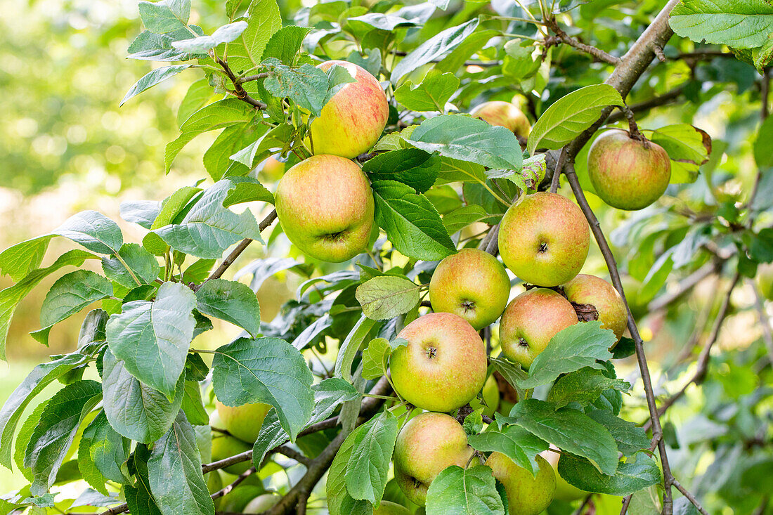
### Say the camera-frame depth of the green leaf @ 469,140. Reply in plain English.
The camera is separated from the green leaf @ 469,140 by 53.3 cm.

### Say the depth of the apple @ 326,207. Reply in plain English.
The camera is separated from the apple @ 326,207 by 53.6 cm.

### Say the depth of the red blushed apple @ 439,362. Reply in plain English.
The camera is separated from the red blushed apple @ 439,362 by 52.6 cm.

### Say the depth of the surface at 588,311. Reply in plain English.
The camera is separated from the surface at 588,311 by 58.2 cm.

